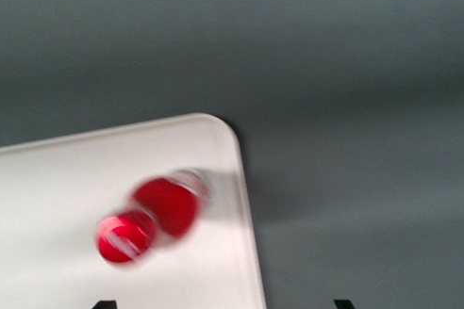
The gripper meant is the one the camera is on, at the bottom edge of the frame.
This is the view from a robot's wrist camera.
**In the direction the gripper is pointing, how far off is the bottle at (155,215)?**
8.3 cm

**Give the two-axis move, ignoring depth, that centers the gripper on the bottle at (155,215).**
4.8 cm left, then 2.2 cm up

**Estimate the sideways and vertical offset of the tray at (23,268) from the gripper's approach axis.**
21.9 cm left, then 6.2 cm down

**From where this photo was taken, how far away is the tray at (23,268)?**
37.1 cm

